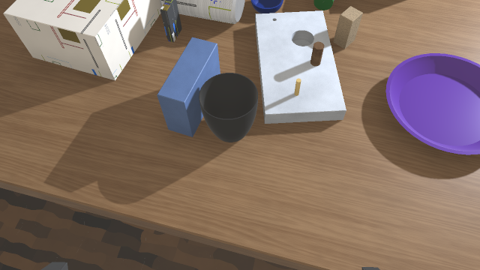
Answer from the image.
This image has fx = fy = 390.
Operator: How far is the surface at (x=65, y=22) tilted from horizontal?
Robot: 0 degrees
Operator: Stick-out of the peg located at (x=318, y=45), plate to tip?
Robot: 0.033 metres
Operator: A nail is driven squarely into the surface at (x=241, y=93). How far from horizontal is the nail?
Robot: 8 degrees
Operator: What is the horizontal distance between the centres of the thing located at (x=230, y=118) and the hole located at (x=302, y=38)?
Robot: 0.175 metres
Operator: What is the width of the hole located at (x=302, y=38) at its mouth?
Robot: 0.033 metres
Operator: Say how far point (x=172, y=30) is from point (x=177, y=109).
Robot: 0.179 metres
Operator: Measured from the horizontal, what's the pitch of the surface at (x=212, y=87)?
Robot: 87 degrees
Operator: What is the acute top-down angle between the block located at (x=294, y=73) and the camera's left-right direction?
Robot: 87 degrees
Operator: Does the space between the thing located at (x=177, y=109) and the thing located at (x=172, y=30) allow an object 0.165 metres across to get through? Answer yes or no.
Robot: No
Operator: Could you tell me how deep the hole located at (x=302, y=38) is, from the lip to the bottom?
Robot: 0.019 metres
